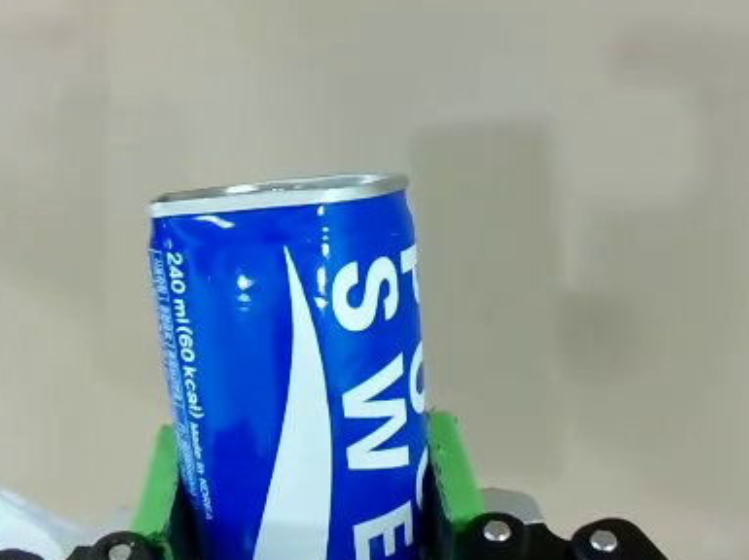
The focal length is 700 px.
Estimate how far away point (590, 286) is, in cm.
24.4
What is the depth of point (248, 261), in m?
0.111
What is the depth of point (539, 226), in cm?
24.8
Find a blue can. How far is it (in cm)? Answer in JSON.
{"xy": [286, 286], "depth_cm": 11.1}
